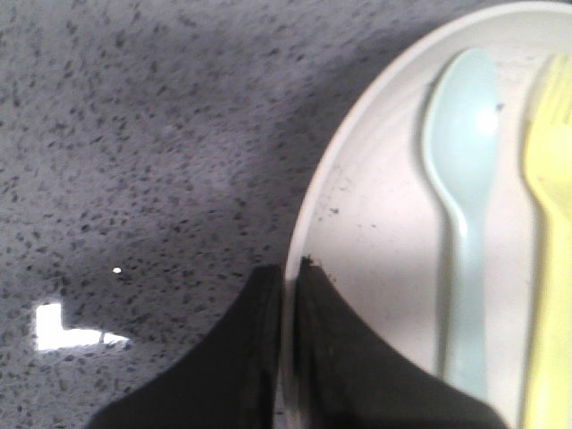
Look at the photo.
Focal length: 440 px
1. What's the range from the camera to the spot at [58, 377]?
0.15 m, roughly.
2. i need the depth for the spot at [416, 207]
I'd say 0.16 m.
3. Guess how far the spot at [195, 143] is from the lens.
I'd estimate 0.16 m.
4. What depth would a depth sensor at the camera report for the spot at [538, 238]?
About 0.18 m.
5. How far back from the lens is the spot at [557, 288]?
I'd estimate 0.18 m.
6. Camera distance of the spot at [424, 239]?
I'd say 0.16 m.
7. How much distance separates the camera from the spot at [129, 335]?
0.15 m from the camera.
